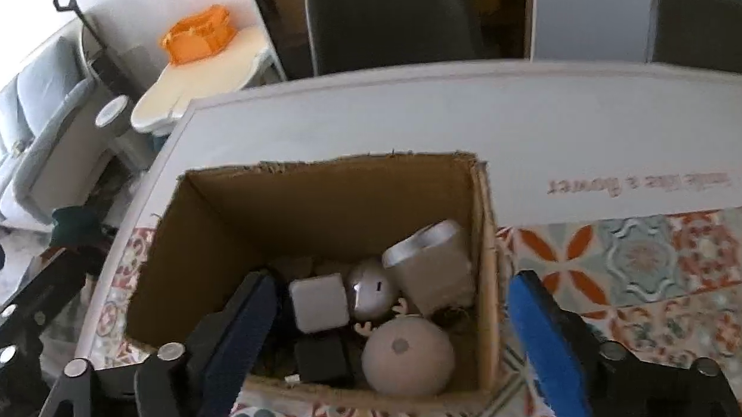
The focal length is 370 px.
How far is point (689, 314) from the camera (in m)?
0.257
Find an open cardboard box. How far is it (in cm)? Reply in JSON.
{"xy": [320, 199], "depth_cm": 27.5}
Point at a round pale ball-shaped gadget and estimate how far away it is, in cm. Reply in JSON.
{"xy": [408, 357], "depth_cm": 25.3}
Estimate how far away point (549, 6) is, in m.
0.861
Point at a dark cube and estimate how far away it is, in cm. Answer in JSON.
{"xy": [323, 357], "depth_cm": 27.1}
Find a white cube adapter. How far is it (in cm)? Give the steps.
Location: (319, 302)
Endpoints: (292, 309), (347, 298)
Size in the image = √((347 - 292)² + (309 - 298)²) = 56 px
Real size ≈ 4.6 cm
Distance from the camera = focal length × real size / size in the image = 370 × 4.6 / 56 = 30.4 cm
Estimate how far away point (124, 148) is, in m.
1.309
